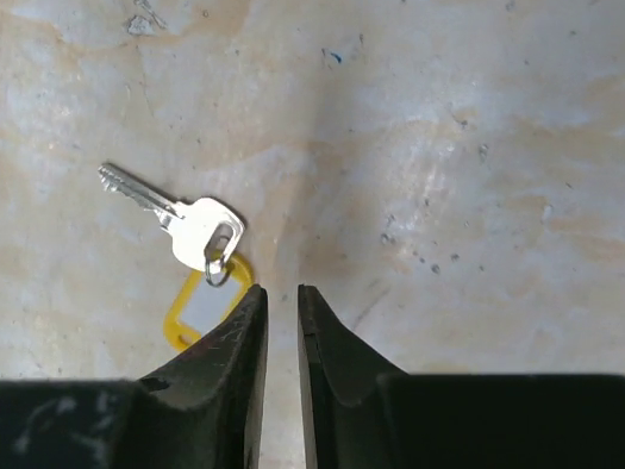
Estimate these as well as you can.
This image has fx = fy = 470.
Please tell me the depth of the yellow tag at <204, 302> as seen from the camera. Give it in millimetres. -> 174
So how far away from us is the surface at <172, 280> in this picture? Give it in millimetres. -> 171
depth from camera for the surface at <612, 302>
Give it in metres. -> 0.164
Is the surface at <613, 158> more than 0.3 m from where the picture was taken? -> No.
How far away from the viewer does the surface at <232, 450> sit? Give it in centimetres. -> 6.1
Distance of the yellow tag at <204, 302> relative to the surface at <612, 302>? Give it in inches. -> 5.7
